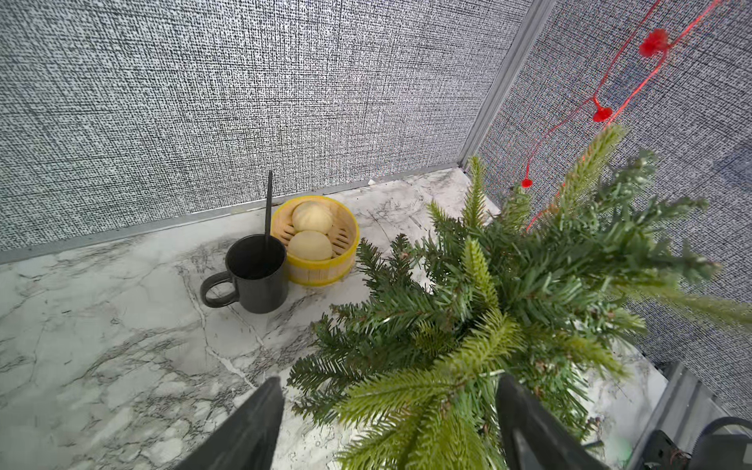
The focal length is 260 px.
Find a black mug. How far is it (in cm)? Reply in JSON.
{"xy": [254, 261], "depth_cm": 41.5}
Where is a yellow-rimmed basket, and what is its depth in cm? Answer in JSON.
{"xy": [309, 273], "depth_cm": 44.8}
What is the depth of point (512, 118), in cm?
73.7
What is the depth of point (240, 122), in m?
0.471
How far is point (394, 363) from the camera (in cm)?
20.2
